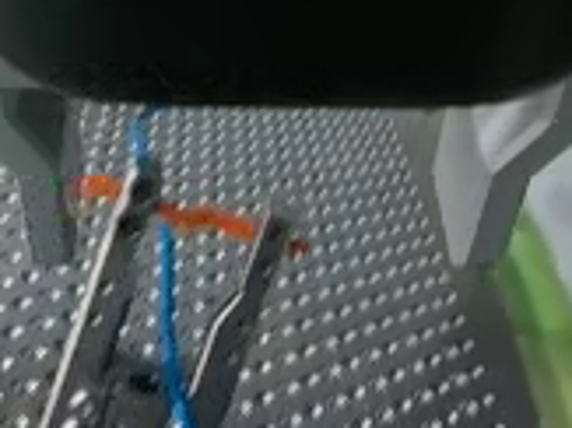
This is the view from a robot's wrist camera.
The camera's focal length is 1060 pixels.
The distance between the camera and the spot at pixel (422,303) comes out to 53 cm.
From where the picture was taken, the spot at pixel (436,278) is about 56 cm away.
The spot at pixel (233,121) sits 65 cm from the camera.
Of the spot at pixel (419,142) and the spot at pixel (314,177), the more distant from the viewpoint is the spot at pixel (419,142).
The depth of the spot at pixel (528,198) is 70 cm.
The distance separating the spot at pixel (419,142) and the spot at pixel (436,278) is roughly 19 cm.
